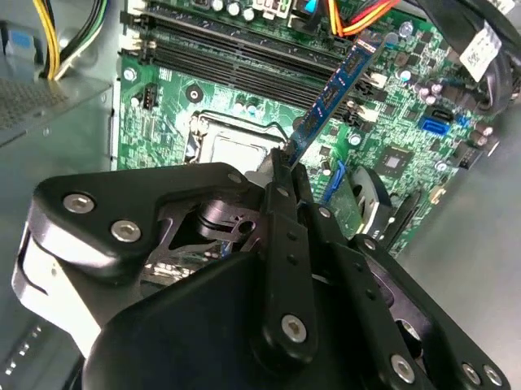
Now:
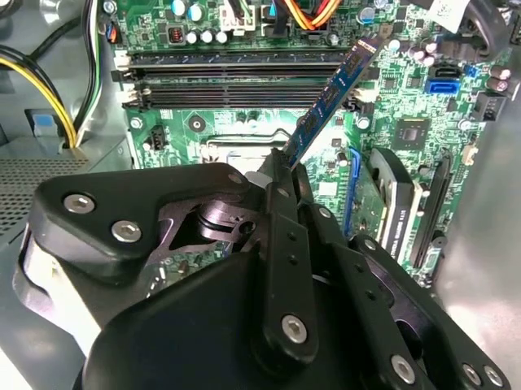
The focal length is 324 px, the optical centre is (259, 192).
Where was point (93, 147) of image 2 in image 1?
[72, 86]
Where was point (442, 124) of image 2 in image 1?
[422, 160]
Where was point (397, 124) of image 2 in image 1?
[384, 149]
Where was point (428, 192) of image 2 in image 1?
[393, 219]
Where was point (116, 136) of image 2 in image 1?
[101, 82]
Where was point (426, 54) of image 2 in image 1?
[429, 93]
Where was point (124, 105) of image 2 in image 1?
[123, 51]
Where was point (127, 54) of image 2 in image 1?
[143, 0]
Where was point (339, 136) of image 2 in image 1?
[330, 146]
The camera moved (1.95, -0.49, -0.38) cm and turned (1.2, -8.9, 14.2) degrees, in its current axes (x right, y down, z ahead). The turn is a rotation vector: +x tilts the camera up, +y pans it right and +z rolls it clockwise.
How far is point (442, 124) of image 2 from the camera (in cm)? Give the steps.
Same point in image 1: (422, 160)
Lens distortion: small
Corrected for the turn = (422, 160) rotated by (-1.2, 8.9, -14.2) degrees = (476, 115)
Disparity in x = 476 - 442 = 34 px
Pixels from centre = 476 - 259 = 217 px
Depth = (focal length · move right - pixels from centre · move ahead) / disparity = (324 · 1.95 - 217 · (-0.38)) / 34 = (631.8 - (-82.46)) / 34 = 714.26 / 34 = 21.0 cm
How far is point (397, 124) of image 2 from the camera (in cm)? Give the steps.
Same point in image 1: (384, 149)
Lens distortion: small
Corrected for the turn = (384, 149) rotated by (-1.2, 8.9, -14.2) degrees = (430, 115)
Disparity in x = 430 - 397 = 33 px
Pixels from centre = 430 - 259 = 171 px
Depth = (focal length · move right - pixels from centre · move ahead) / disparity = (324 · 1.95 - 171 · (-0.38)) / 33 = (631.8 - (-64.98)) / 33 = 696.78 / 33 = 21.1 cm
